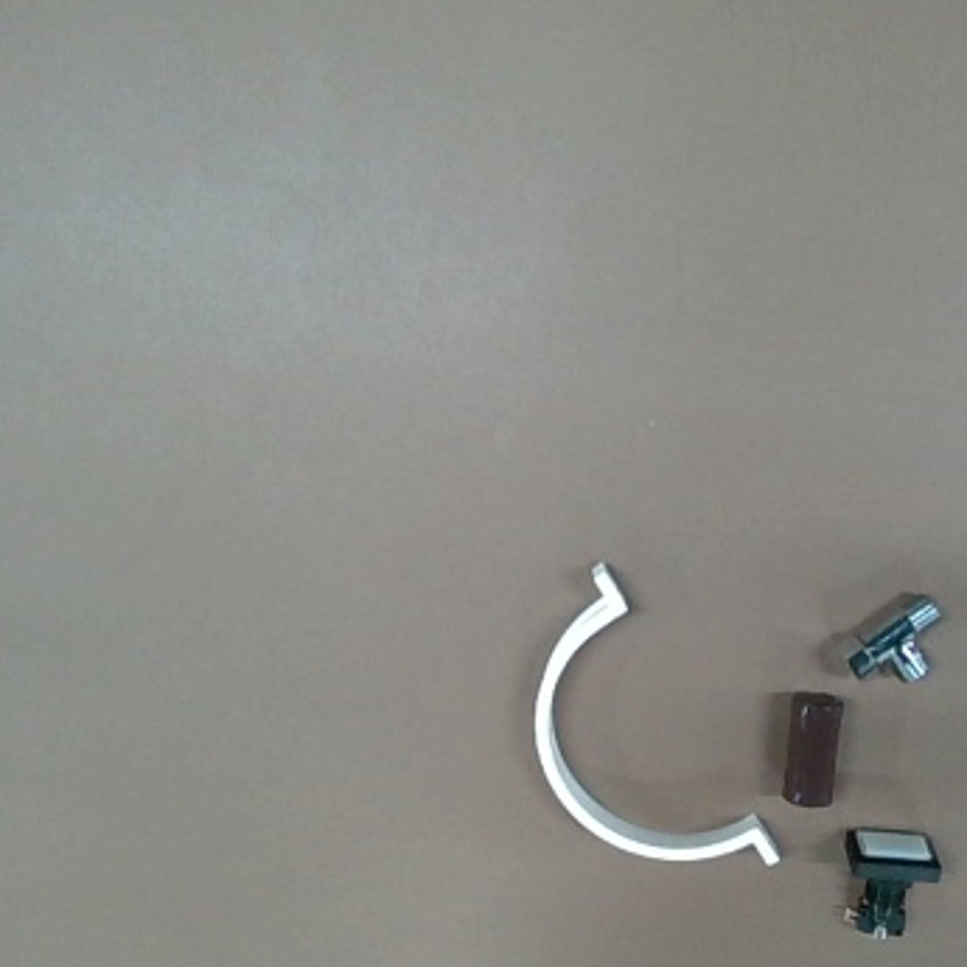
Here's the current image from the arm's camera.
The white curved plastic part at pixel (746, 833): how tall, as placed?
0.7 in
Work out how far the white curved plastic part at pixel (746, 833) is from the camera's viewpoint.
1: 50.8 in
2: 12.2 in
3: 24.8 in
3: 24.8 in
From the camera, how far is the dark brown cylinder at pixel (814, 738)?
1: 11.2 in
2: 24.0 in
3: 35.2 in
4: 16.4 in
2: 24.0 in
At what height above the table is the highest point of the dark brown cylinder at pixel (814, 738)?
1.0 in
